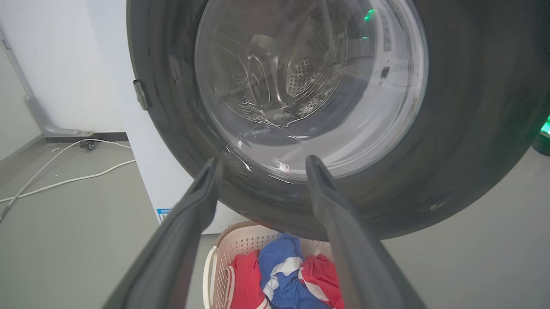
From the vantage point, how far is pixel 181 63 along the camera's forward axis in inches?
12.97

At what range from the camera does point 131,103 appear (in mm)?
361

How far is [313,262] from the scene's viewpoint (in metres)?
0.447

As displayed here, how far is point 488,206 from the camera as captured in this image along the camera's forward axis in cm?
75.4

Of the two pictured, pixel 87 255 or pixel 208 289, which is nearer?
pixel 208 289

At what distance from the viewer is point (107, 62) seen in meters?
0.322

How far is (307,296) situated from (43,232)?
0.784 metres

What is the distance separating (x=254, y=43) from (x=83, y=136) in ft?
3.394

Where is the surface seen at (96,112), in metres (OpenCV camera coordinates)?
(-0.809, -0.167, 0.943)

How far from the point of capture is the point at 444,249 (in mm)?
608

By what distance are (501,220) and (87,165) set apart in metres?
1.614

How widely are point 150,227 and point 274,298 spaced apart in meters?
0.431

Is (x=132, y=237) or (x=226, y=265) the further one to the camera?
(x=132, y=237)

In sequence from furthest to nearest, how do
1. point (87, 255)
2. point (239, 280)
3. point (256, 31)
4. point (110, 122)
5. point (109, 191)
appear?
1. point (110, 122)
2. point (109, 191)
3. point (87, 255)
4. point (239, 280)
5. point (256, 31)

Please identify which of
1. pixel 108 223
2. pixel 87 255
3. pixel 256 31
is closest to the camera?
pixel 256 31

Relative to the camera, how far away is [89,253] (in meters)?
0.555

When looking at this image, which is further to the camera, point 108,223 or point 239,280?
point 108,223

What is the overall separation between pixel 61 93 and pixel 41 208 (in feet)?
1.651

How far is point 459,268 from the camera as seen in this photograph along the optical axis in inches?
22.07

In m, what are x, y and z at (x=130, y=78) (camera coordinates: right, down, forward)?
(-0.231, -0.115, 0.338)

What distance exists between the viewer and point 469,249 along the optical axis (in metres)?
0.609

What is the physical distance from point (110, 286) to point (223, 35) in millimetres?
625

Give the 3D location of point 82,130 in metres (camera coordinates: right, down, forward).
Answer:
(-0.903, -0.085, 0.969)
